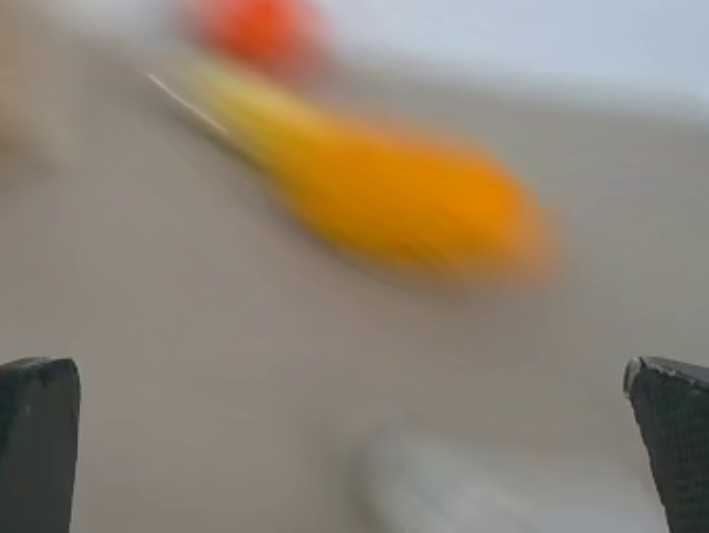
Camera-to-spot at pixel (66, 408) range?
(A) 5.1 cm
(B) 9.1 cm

(B)

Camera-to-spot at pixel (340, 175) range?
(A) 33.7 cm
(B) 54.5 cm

(A)

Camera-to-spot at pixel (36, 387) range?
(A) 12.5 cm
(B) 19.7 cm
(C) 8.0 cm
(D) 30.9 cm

(C)

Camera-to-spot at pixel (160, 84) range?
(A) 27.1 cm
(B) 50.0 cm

(B)

